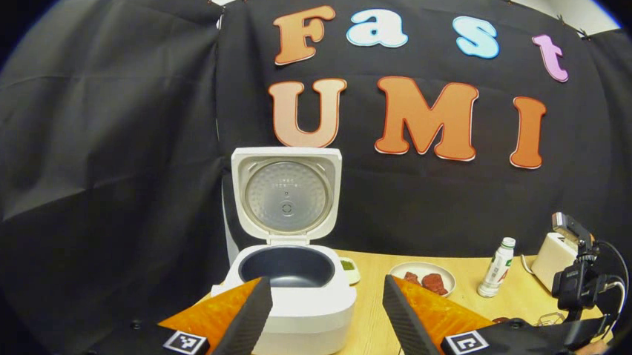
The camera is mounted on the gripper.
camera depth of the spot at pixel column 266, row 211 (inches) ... 22
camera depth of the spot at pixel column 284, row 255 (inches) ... 22
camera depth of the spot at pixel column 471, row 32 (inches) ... 23
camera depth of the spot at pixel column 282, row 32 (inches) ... 34
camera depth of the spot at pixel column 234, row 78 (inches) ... 38
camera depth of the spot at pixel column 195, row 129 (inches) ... 35
